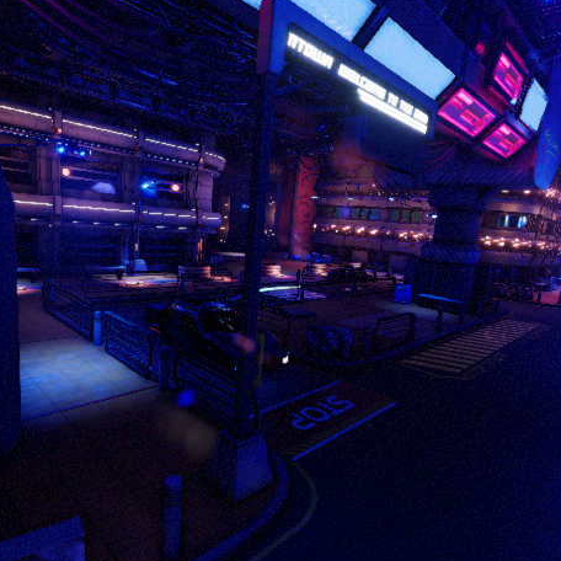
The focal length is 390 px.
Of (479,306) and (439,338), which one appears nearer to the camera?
(439,338)

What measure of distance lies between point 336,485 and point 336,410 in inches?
115

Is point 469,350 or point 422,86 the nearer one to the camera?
point 422,86

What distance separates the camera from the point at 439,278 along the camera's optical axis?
24141 millimetres

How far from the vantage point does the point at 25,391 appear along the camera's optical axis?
882 centimetres

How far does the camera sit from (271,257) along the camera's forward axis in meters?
47.3

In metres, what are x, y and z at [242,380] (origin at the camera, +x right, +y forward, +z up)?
(-0.59, 6.10, -1.58)

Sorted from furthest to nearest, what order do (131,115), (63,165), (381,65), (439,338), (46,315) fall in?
1. (131,115)
2. (63,165)
3. (439,338)
4. (46,315)
5. (381,65)

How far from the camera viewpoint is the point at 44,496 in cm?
567

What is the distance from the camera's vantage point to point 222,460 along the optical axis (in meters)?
6.17

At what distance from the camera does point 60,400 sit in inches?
337

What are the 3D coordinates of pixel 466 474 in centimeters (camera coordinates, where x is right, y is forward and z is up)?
(358, 749, -373)

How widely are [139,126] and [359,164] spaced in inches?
1056

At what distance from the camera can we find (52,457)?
6.59 m

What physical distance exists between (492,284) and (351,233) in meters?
17.5

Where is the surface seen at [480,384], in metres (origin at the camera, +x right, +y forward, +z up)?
(6.27, 12.34, -3.28)

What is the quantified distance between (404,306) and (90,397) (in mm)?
18788

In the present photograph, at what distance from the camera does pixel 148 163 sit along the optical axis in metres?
27.4

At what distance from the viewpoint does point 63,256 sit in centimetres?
2453

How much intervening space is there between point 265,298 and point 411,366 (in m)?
11.5

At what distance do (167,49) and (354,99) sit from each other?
3.53 meters

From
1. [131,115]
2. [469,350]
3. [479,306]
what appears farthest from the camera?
[131,115]

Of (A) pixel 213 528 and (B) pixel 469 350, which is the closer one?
(A) pixel 213 528
